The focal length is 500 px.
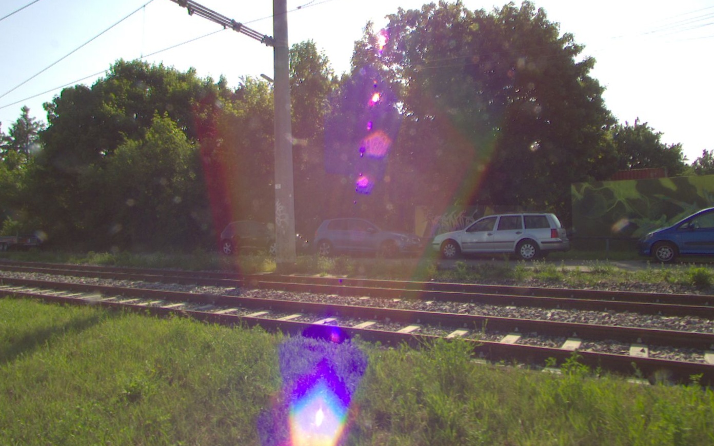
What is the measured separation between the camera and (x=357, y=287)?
10.9 m

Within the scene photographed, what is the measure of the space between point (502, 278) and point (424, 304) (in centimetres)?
321

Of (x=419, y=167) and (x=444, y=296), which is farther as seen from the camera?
(x=419, y=167)

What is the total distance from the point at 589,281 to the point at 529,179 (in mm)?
22523

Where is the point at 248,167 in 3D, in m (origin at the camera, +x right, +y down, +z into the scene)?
(-5.99, -2.91, 27.46)

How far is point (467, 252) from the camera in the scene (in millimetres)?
16605

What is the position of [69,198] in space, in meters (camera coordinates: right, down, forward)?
(-18.35, -1.48, 31.71)

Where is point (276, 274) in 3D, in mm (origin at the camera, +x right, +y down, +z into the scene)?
(-2120, 1282, 13112)

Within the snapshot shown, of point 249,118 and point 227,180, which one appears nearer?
point 249,118

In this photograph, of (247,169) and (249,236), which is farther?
(247,169)

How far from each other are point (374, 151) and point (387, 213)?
3.11 meters

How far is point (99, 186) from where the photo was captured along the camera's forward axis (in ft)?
89.9

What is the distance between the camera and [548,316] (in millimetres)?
6891

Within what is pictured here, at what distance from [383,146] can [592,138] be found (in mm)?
18718

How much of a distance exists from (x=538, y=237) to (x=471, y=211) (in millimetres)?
13774

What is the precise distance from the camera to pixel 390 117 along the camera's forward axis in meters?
23.2

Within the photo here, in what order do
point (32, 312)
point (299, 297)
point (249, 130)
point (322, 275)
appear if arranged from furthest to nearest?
point (249, 130) > point (322, 275) > point (299, 297) > point (32, 312)

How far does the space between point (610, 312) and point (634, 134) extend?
6608 centimetres

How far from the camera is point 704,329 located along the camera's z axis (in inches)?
230

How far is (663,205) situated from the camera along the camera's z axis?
2222cm

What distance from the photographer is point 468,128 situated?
3371 centimetres

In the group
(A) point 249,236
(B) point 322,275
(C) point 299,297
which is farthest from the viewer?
(A) point 249,236

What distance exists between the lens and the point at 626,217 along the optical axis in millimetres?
22977
